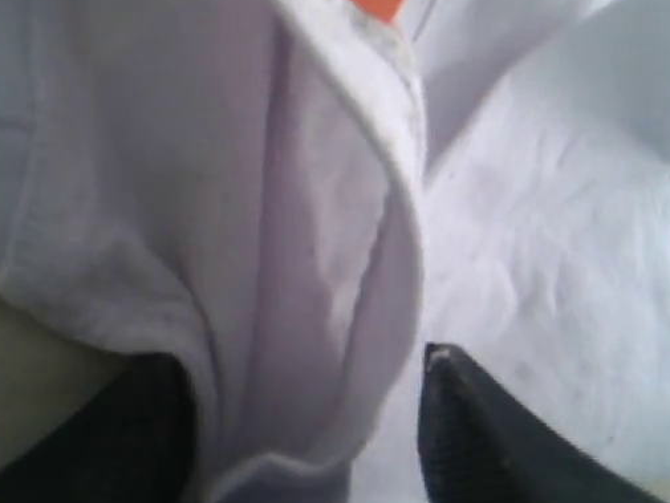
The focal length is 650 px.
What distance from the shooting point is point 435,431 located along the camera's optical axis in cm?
11.0

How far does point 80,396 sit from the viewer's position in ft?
0.376

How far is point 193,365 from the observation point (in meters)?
0.112

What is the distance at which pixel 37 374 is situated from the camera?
0.110 m

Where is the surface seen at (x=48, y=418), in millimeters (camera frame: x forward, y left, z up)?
(112, 49, -29)

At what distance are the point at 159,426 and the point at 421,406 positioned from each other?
4.6cm

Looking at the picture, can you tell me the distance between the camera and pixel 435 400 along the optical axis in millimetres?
109

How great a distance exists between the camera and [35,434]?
0.365 feet

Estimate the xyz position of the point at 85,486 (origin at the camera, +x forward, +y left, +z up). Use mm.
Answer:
(72, 27, -26)

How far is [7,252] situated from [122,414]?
0.031 meters

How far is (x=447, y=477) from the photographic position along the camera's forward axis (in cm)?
10.4

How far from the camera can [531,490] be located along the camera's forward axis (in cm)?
7.5

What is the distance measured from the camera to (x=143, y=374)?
0.100 m

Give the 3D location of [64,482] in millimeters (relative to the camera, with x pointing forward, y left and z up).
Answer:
(73, 30, -25)
